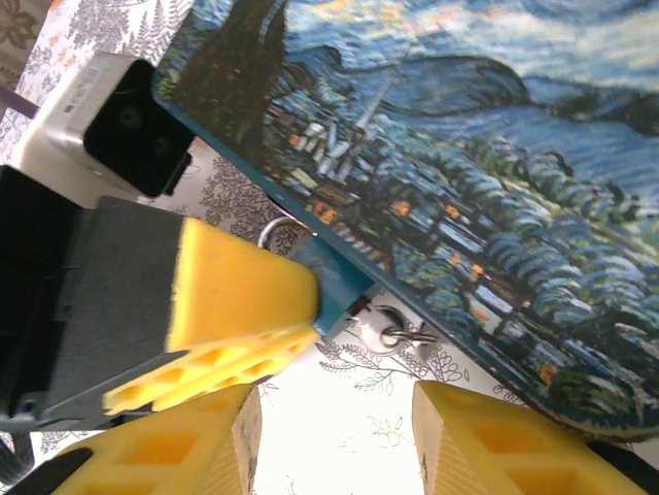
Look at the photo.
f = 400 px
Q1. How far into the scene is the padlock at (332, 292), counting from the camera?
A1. ~11.3 cm.

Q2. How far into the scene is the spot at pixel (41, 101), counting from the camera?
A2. ~41.8 cm.

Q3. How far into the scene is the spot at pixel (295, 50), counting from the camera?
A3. ~10.6 cm.

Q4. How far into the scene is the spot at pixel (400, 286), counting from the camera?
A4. ~7.8 cm.

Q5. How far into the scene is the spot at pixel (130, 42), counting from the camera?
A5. ~33.8 cm.

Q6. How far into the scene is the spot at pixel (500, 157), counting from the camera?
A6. ~7.2 cm.

